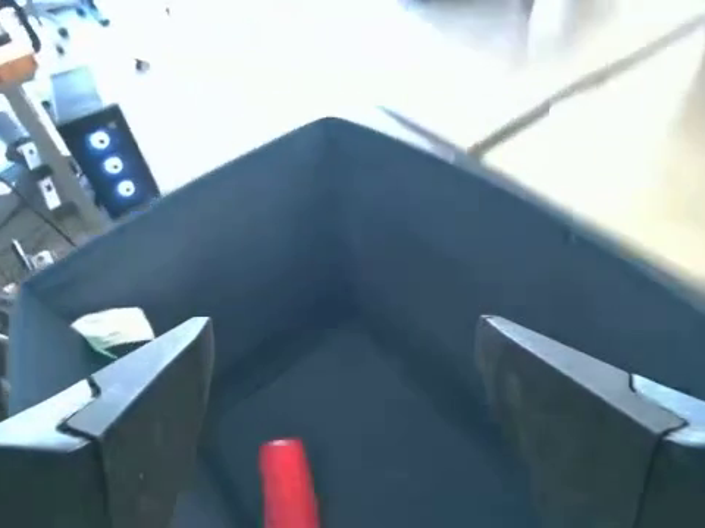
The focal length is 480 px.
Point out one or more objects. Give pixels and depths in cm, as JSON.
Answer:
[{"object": "white slip", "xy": [112, 330], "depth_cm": 33.5}]

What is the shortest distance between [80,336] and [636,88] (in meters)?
2.63

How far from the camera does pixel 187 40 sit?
3.15 meters

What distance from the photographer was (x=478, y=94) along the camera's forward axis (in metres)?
2.38

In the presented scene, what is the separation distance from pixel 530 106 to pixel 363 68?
0.93 meters

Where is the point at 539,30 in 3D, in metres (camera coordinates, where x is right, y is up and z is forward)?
(1.033, 1.300, 2.721)

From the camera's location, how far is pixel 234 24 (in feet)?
10.66

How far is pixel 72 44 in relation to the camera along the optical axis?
3276mm

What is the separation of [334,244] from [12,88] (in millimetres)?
1273

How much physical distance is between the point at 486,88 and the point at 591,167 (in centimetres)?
70.7

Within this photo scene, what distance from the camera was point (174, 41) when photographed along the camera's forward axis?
123.66 inches

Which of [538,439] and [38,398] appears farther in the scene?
[38,398]

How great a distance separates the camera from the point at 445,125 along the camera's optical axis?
2245 mm

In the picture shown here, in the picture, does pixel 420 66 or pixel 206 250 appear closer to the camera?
pixel 206 250

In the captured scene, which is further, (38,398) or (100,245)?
(100,245)

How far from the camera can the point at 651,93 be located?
226.1cm

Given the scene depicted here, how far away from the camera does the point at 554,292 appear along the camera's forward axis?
0.31m

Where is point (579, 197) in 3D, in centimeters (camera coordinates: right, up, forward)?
(85.0, 25.2, 186.9)
